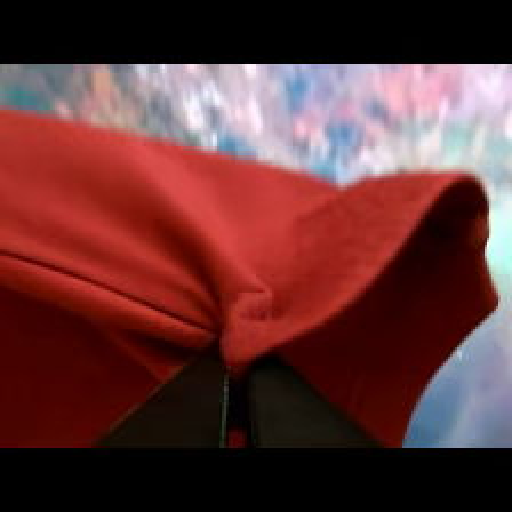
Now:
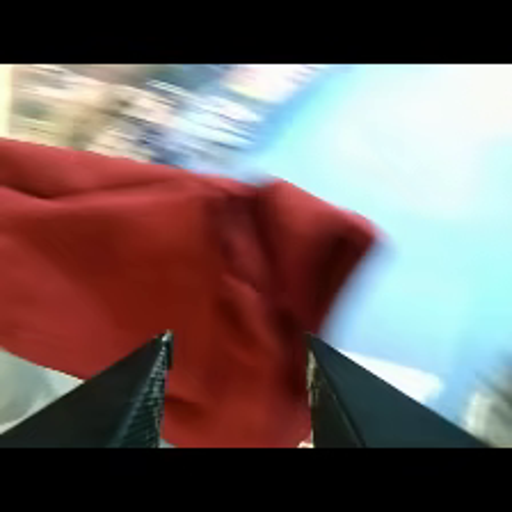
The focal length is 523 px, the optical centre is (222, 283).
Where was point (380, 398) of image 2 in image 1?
on the gripper
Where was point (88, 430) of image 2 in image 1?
on the gripper
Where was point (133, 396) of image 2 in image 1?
on the gripper
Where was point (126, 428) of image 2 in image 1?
on the gripper
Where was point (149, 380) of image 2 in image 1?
on the gripper
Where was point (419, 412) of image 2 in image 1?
on the gripper
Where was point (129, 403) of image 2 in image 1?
on the gripper
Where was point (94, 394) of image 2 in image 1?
on the gripper
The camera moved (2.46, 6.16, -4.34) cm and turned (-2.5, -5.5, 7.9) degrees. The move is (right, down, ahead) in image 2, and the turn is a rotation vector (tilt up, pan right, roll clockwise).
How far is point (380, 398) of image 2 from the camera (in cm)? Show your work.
Match in image 1: it moves with the camera, so can't triangulate
Estimated depth ≈ 11.7 cm
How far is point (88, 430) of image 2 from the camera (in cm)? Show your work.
Match in image 1: it moves with the camera, so can't triangulate
Estimated depth ≈ 10.4 cm
